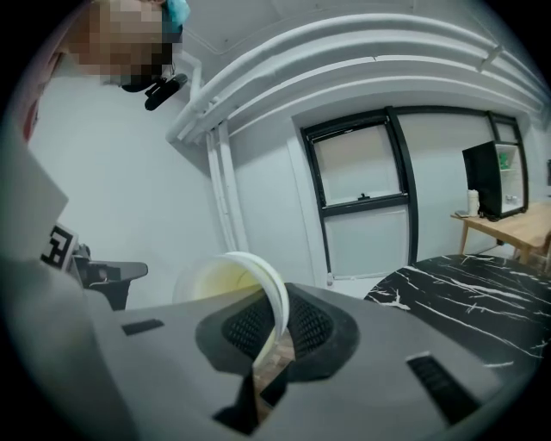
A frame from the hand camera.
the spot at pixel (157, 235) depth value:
886 mm
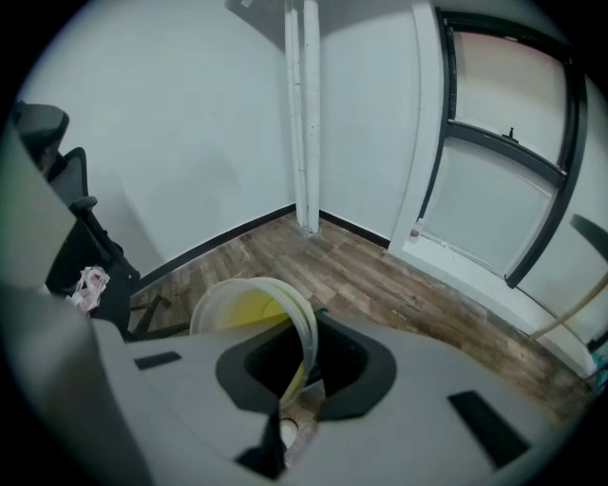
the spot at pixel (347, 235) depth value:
1167 mm
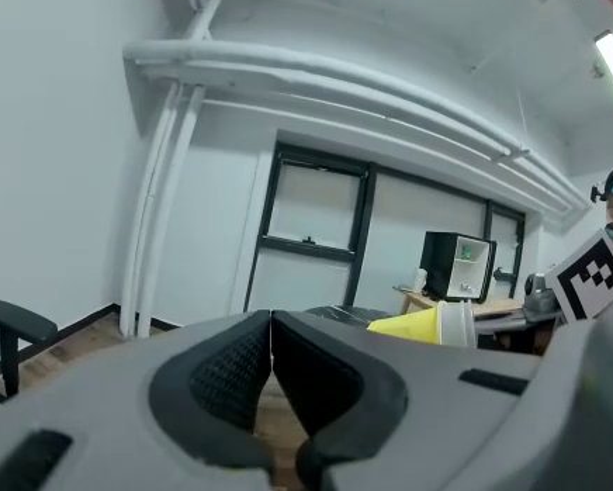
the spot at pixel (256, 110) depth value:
1430 mm
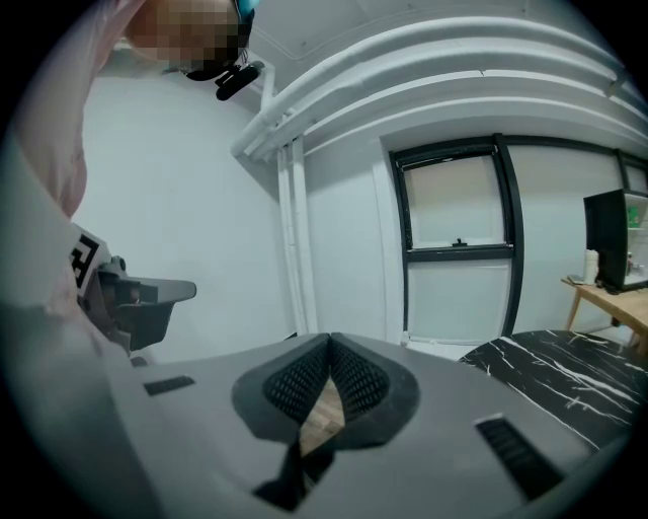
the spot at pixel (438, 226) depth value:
1066 mm
